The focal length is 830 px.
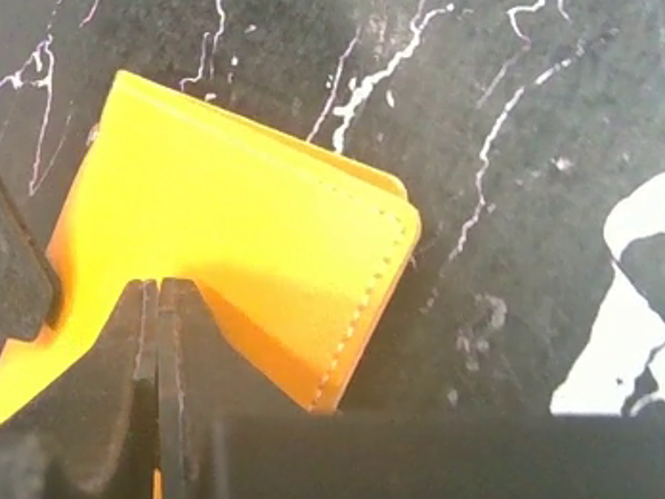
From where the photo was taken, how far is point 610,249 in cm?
14.0

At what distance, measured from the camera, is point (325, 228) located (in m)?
0.14

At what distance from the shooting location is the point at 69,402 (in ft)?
0.28

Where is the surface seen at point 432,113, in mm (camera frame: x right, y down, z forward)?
(17, -25, 154)

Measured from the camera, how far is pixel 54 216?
192mm

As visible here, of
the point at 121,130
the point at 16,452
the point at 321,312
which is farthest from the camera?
the point at 121,130

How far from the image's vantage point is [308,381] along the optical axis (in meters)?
0.14

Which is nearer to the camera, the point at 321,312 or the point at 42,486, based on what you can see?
the point at 42,486

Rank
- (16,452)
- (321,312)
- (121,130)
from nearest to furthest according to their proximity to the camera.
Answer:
(16,452)
(321,312)
(121,130)

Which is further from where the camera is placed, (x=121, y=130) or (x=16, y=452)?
(x=121, y=130)

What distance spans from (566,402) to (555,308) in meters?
0.01

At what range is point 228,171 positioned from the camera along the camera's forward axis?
0.490 ft

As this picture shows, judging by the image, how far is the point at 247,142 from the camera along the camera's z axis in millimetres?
149

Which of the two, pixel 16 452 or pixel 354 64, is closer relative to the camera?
pixel 16 452

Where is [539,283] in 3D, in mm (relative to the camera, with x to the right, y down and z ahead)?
(33, 5, 144)

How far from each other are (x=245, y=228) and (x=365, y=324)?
27 millimetres

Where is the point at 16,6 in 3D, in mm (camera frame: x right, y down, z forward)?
(-84, -65, 208)

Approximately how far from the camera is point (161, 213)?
0.513ft

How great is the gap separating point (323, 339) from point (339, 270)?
0.01 metres

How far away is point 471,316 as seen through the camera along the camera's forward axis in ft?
0.48

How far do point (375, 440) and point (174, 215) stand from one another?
0.407 ft

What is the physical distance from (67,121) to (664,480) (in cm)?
18.1
